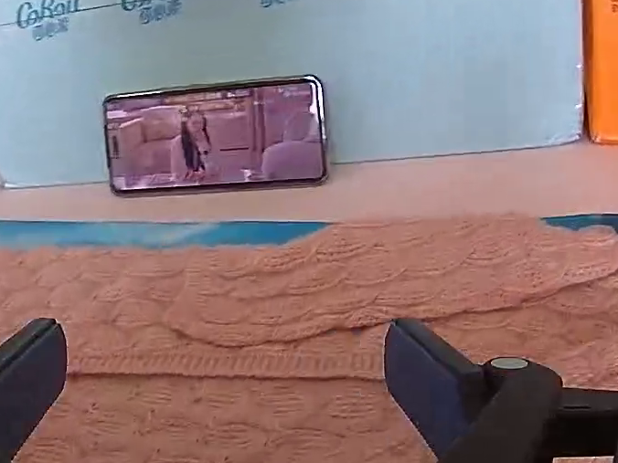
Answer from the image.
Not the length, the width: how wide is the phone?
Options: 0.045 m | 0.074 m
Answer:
0.074 m
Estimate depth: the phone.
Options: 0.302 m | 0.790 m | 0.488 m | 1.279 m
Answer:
0.488 m
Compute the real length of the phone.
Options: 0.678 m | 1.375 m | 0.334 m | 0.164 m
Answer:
0.164 m
